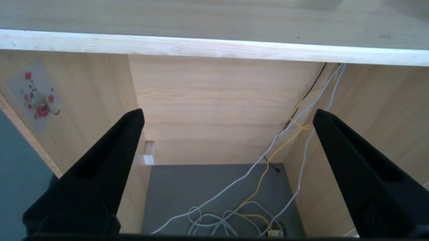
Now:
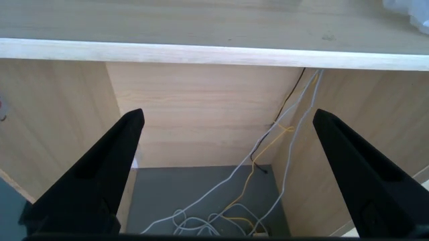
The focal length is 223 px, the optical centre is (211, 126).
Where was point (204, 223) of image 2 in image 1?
[219, 220]
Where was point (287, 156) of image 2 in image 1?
[302, 155]
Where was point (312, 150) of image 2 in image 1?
hidden
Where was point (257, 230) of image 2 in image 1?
[272, 227]
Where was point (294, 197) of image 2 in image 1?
[309, 194]
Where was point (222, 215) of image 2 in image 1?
[236, 212]
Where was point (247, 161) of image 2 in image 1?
[262, 159]
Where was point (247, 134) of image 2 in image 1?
[262, 132]
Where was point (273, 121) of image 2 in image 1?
[290, 119]
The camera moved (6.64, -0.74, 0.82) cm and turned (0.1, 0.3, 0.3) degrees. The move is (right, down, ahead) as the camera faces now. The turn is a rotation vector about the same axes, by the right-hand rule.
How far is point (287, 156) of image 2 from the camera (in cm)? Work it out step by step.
Match in image 1: (302, 155)
Lens distortion: small
Corrected for the turn = (302, 155) rotated by (-0.1, -0.3, -0.3) degrees = (301, 155)
Shift in x = 301 − 287 = 14 px
Pixels from centre = 301 − 211 = 90 px
Depth = (focal length × move right − pixels from centre × move ahead) / shift = (223 × 6.64 − 90 × 0.82) / 14 = (1480.72 − 73.8) / 14 = 1406.92 / 14 = 100.5 cm
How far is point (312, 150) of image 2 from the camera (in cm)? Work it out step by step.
Match in image 1: hidden, so can't triangulate
Depth ≈ 81.4 cm
